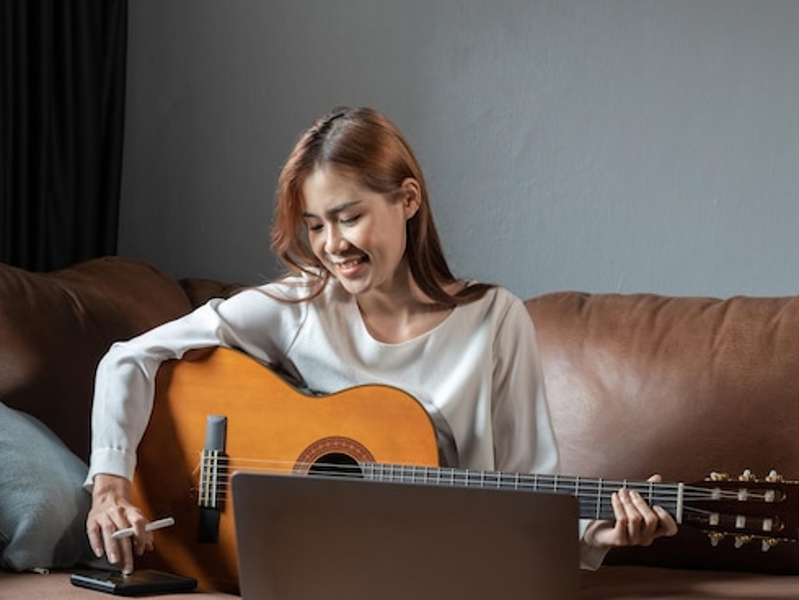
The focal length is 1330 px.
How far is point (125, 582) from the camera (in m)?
1.826
